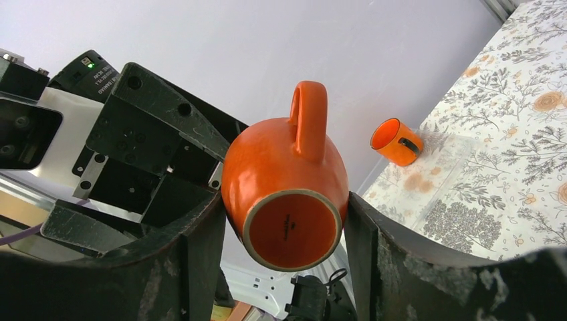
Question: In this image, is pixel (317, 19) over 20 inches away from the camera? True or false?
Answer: True.

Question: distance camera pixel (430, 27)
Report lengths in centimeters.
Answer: 70.4 centimeters.

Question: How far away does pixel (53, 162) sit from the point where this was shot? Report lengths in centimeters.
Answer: 18.1 centimeters.

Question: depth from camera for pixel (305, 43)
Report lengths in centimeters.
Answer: 67.6 centimeters.

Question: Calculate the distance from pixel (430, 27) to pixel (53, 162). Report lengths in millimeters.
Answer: 798 millimeters.

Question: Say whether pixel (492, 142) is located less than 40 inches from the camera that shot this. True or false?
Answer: True.

